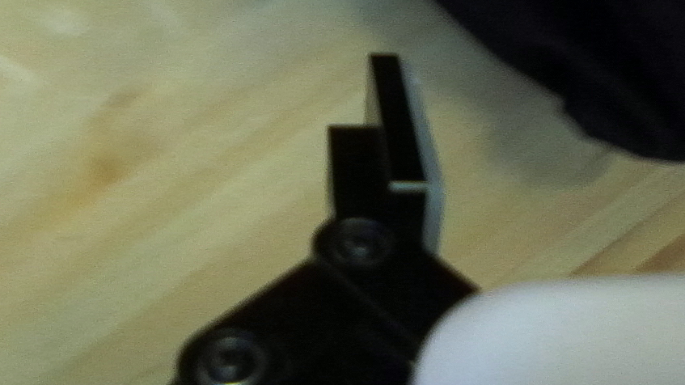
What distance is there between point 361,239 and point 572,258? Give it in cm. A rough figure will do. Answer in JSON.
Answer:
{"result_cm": 32}
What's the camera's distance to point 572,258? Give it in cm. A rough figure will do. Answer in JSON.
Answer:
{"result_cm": 41}
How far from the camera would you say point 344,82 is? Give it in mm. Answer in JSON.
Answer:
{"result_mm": 308}
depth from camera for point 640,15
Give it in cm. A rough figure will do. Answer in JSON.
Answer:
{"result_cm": 23}
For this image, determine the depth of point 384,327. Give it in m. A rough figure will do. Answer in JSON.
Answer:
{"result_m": 0.10}
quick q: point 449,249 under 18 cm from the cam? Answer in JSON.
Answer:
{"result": false}
